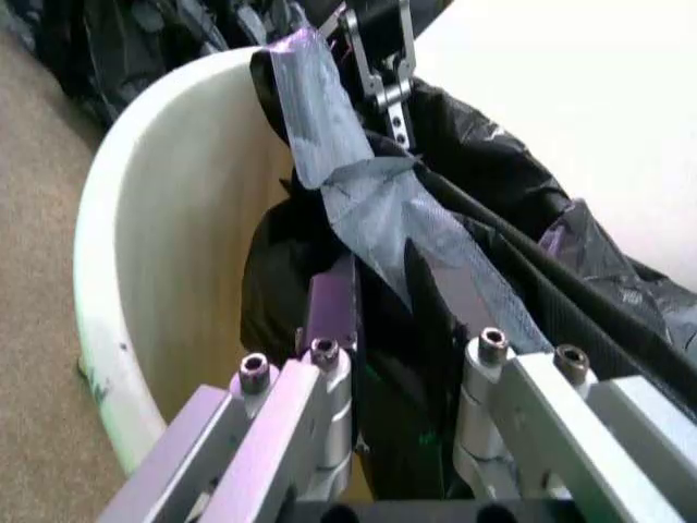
Q1. Estimate how far from the lens the spot at (291,67) is. In cm, please. Reply in plain English.
A1. Measured from the camera, the spot at (291,67) is 15.3 cm away.

Q2. What's the distance from my viewpoint to the spot at (550,106)? In cm, please. Reply in plain English.
A2. Measured from the camera, the spot at (550,106) is 49.7 cm away.

Q3. Please tell me the depth of the spot at (99,63) as seen from the camera. In cm, please. Reply in plain English.
A3. In this image, the depth of the spot at (99,63) is roughly 52.4 cm.

Q4. Is the spot at (663,161) nearer the camera than the spot at (426,55), or is it the reverse? Reply in plain English.
A4. Measured from the camera, the closer of the spot at (663,161) and the spot at (426,55) is the spot at (663,161).

Q5. Give me the range from the camera to the spot at (631,70). In cm, please. Reply in plain English.
A5. The spot at (631,70) is at a depth of 45.6 cm.

Q6. What's the length of the vector from the spot at (631,137) to the spot at (291,67)? In cm, please. Reply in plain English.
A6. The spot at (631,137) and the spot at (291,67) sit about 46.5 cm from each other.

Q7. How far is the spot at (631,137) from me, looking through this camera? In cm, please. Reply in plain English.
A7. From the lens, the spot at (631,137) is about 42.7 cm away.

